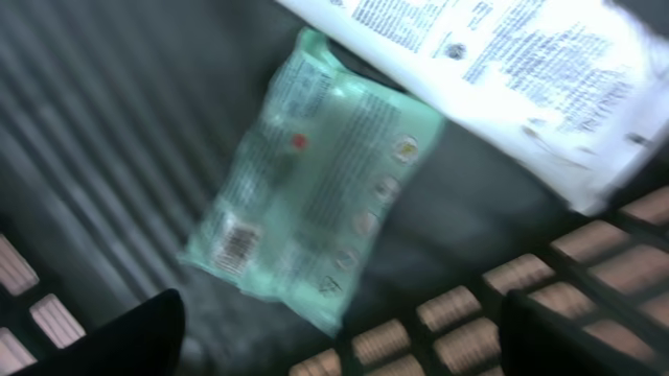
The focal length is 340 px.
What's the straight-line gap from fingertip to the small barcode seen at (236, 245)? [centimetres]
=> Something like 9 centimetres.
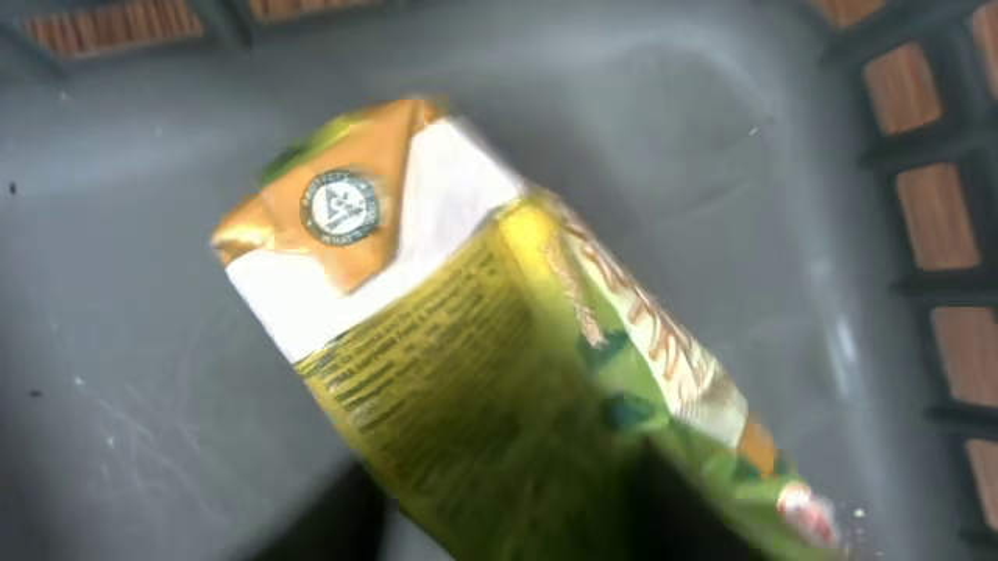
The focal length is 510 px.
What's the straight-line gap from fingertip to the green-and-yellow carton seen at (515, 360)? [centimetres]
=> Something like 3 centimetres.
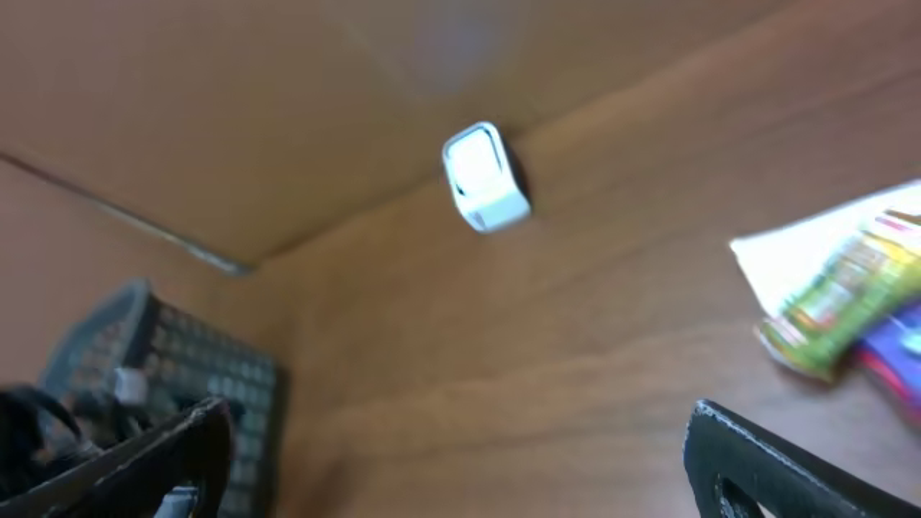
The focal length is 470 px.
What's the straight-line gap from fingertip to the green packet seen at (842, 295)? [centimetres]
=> Something like 38 centimetres.
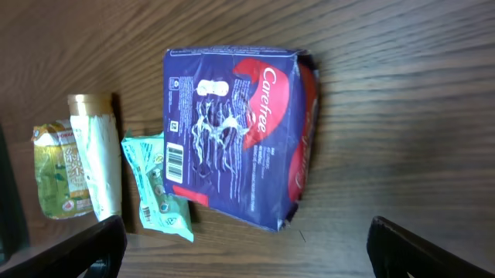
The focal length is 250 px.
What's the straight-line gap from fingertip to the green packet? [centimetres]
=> Something like 36 centimetres.
